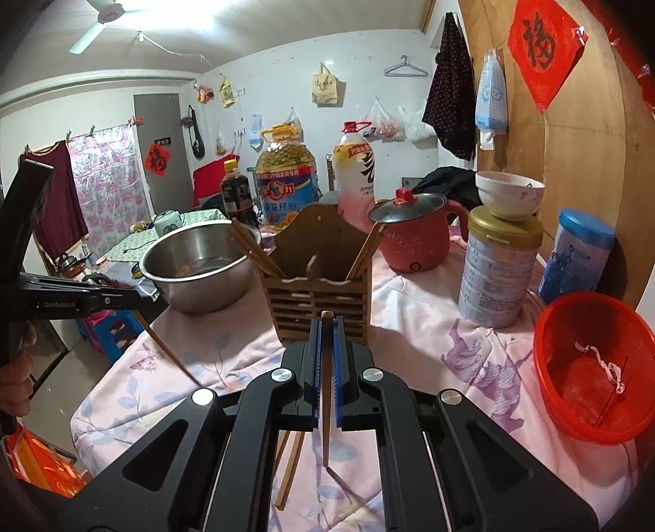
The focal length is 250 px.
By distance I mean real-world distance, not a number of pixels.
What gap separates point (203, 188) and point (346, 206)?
2661mm

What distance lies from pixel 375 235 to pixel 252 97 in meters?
2.908

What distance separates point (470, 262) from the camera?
35.2 centimetres

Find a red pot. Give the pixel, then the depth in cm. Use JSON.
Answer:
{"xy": [417, 237], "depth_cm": 45.1}

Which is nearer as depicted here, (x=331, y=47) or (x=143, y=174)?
(x=331, y=47)

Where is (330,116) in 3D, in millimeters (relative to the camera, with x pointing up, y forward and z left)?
(1482, 2273, -25)

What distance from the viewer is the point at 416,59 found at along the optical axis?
1.748 m

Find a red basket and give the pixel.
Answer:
(593, 368)

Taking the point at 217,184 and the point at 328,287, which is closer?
the point at 328,287

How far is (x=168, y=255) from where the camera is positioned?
518mm

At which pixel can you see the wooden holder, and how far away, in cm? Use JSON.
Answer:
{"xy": [323, 295], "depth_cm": 32.6}

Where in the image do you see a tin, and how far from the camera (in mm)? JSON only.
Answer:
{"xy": [497, 269], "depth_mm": 305}

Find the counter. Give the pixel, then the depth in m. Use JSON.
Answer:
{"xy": [430, 327], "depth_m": 0.375}

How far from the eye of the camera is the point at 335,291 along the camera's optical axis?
0.315 meters

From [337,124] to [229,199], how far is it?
2154 mm

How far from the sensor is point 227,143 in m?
2.646

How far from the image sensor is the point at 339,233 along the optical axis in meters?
0.340

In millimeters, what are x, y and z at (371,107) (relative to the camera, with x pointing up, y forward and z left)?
(1525, 2136, -425)

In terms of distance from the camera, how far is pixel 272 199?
0.645 m

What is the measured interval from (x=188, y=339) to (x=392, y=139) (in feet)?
8.132

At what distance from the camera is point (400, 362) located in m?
0.322

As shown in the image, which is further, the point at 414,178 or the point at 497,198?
the point at 414,178
